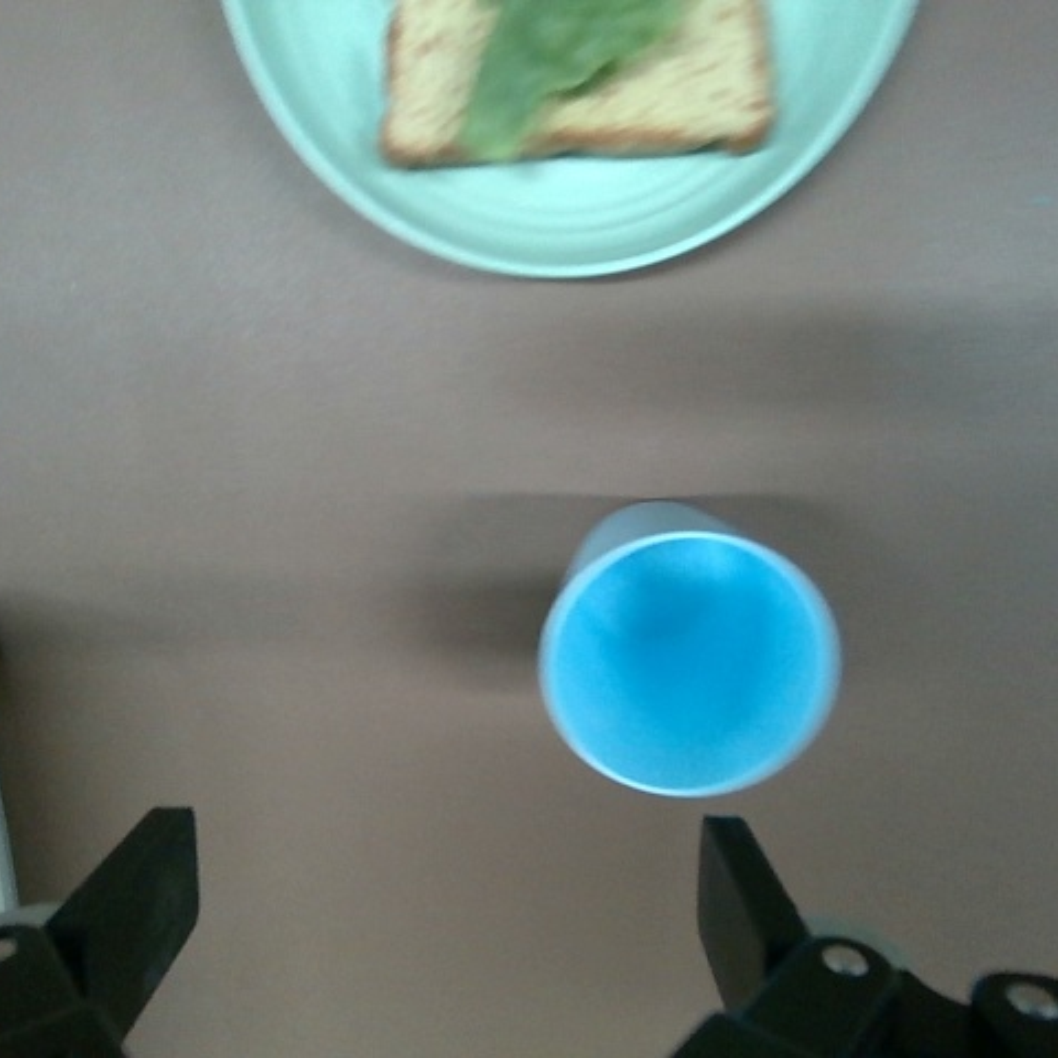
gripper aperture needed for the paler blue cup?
0.081 metres

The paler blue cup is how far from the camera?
0.305 metres

